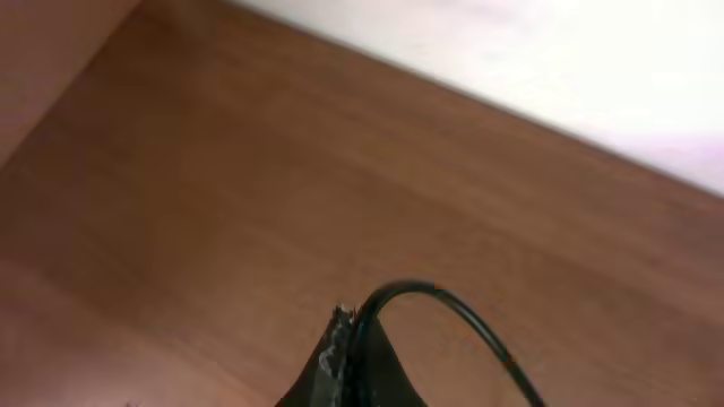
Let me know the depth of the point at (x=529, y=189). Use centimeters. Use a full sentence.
Relative to the camera, the point at (x=529, y=189) sits at a depth of 43.4 cm.
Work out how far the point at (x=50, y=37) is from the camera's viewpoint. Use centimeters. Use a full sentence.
The point at (x=50, y=37) is at a depth of 43.6 cm.
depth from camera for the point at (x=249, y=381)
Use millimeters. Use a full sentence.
The depth of the point at (x=249, y=381) is 372 mm.
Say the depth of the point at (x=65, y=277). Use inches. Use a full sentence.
The depth of the point at (x=65, y=277) is 15.9 in.
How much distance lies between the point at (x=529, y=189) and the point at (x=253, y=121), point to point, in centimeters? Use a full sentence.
From the point at (x=529, y=189) to the point at (x=253, y=121) it is 34.7 cm.
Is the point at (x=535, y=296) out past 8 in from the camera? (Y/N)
Y
